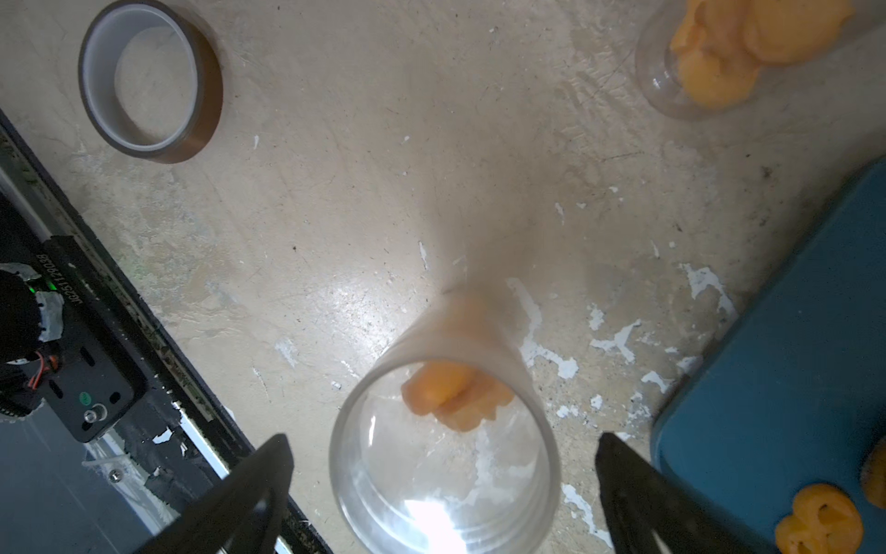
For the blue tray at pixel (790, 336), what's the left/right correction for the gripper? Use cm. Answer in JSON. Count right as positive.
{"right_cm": 19.9}
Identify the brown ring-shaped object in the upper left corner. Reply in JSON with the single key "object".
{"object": "roll of tape"}
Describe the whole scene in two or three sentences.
A camera looks down on a worn, beige surface with patches of peeling white, where a clear container with orange pieces inside sits between two dark gripper fingers. Another clear container of orange pieces is at the top right, above a blue tray that also holds some orange pieces. A roll of brown tape lies at the top left, and dark equipment with wires and a metal rail runs along the left side.
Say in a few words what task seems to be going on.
Handling clear cups containing orange pieces
